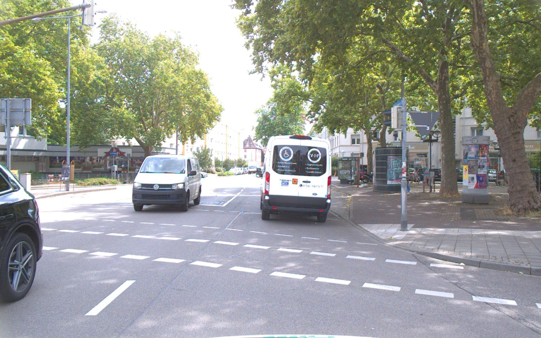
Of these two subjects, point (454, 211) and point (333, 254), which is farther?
point (454, 211)

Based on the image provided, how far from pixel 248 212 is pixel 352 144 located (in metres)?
61.3

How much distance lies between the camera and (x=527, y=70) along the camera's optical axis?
2166cm

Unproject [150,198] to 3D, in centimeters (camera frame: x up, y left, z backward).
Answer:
(-106, 421, -1544)

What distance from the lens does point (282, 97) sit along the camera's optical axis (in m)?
35.7

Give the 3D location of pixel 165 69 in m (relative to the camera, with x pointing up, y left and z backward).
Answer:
(10.25, 12.26, -50.82)

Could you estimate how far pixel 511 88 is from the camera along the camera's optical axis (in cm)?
2631

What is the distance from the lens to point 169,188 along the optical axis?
615 inches

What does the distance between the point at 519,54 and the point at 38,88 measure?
92.6 ft

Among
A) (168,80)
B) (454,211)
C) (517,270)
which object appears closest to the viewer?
(517,270)

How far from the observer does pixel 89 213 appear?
15167mm

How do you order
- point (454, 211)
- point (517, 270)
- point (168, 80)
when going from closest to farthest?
point (517, 270)
point (454, 211)
point (168, 80)

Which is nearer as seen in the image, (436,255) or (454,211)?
(436,255)

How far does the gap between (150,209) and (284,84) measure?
26129mm

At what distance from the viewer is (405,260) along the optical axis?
26.6 ft

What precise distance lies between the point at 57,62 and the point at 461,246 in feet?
109

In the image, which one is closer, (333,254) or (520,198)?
(333,254)

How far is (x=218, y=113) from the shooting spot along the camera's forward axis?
5450 cm

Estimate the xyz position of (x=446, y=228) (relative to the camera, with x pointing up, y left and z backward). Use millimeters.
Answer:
(-1553, -4447, -11822)

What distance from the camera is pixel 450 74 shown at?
28.9m

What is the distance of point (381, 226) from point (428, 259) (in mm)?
4776

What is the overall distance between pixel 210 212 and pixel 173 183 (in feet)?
5.35

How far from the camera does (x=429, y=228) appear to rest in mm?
12162
